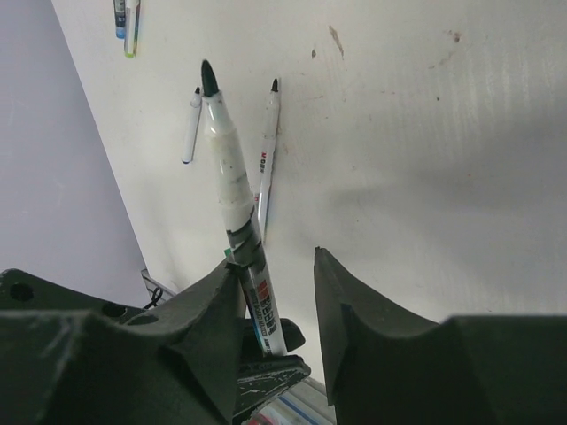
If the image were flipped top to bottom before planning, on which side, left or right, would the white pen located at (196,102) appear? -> Left
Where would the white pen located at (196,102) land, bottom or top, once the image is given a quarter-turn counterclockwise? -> Bottom
